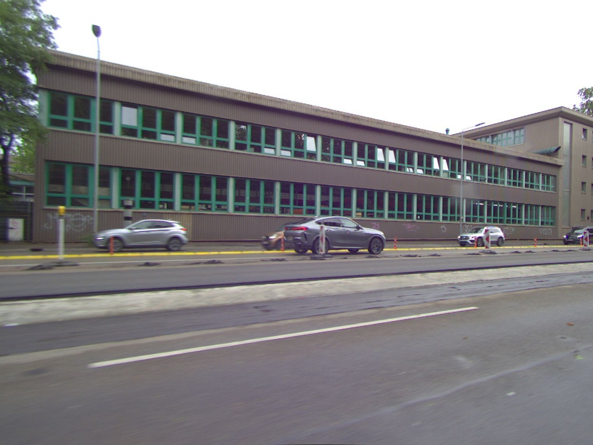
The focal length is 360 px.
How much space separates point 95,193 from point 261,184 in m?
11.0

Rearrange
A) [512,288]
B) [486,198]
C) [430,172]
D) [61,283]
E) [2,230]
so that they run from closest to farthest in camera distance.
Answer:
[61,283]
[512,288]
[2,230]
[430,172]
[486,198]

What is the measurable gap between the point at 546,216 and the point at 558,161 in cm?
717

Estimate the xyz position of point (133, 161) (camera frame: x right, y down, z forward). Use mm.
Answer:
(-10189, -3687, 23707)

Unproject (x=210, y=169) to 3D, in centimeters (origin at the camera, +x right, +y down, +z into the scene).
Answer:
(-592, -353, 2590)

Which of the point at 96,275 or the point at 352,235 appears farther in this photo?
the point at 352,235

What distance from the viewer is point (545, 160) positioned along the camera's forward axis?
148ft

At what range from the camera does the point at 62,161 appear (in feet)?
83.3

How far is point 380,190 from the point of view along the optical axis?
128 feet

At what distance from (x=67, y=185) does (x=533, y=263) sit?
79.8 ft

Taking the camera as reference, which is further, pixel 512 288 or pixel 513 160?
pixel 513 160

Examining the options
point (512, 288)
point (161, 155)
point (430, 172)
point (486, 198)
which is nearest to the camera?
point (512, 288)

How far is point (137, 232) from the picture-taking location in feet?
59.0

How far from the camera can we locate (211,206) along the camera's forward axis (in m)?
26.0

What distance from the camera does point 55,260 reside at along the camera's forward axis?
10129 mm

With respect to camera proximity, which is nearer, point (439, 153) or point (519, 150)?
point (439, 153)

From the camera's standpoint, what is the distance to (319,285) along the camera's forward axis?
807 centimetres

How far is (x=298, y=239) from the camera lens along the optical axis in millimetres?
15094

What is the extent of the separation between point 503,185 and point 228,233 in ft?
107

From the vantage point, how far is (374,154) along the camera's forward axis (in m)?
32.5

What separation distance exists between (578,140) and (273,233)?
53.8m

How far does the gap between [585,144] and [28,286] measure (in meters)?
63.9

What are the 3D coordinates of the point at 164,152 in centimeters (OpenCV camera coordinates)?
(-857, -435, 2447)
